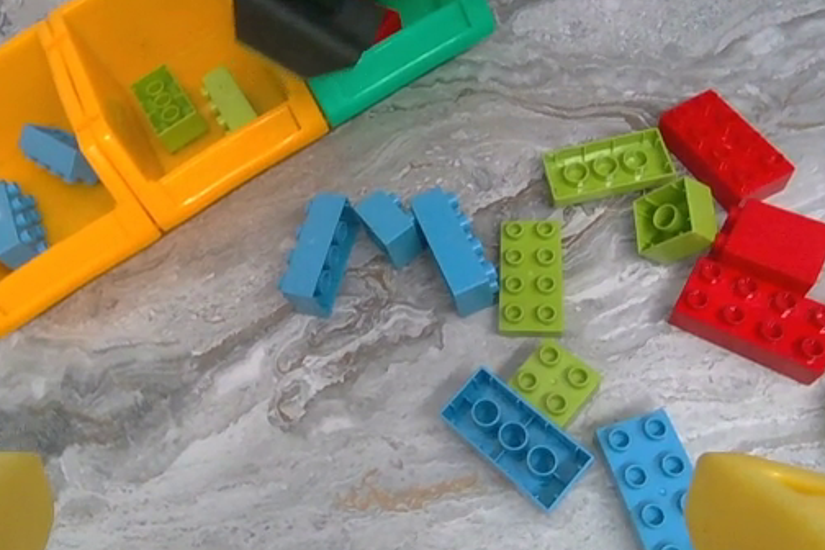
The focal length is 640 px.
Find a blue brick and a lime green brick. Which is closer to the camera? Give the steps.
Blue brick: pixel (536, 455), depth ~ 29.0 cm
Lime green brick: pixel (532, 246), depth ~ 34.4 cm
Depths: 29.0 < 34.4
Answer: blue brick
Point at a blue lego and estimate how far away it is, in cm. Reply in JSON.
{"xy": [12, 215], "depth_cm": 42.1}
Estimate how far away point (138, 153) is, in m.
0.398
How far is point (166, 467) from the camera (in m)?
0.348
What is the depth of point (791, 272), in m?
0.281
